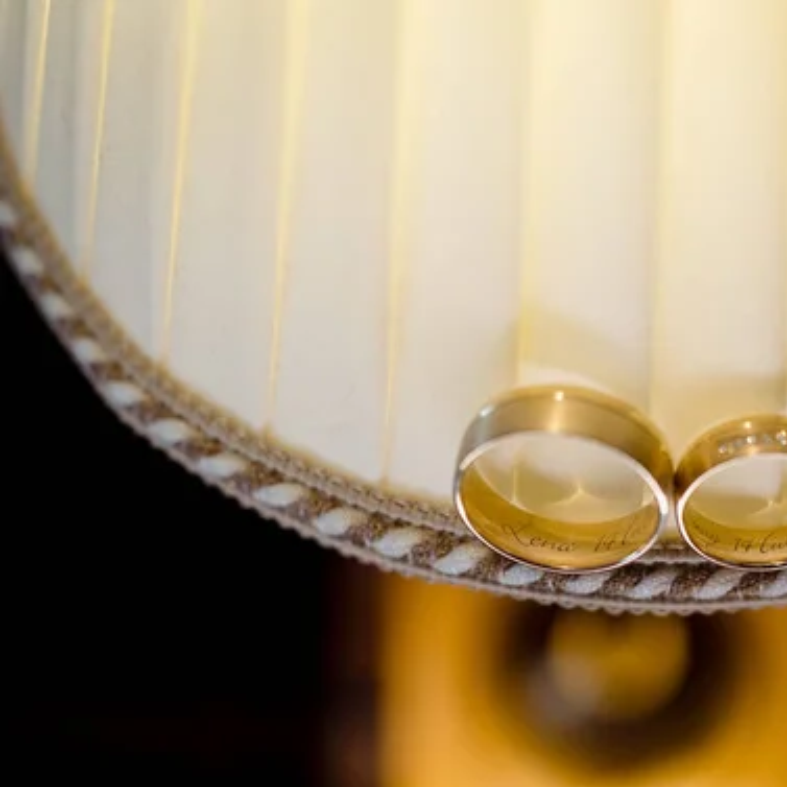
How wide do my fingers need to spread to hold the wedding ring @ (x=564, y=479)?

22 mm

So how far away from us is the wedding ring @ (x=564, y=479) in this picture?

217 mm

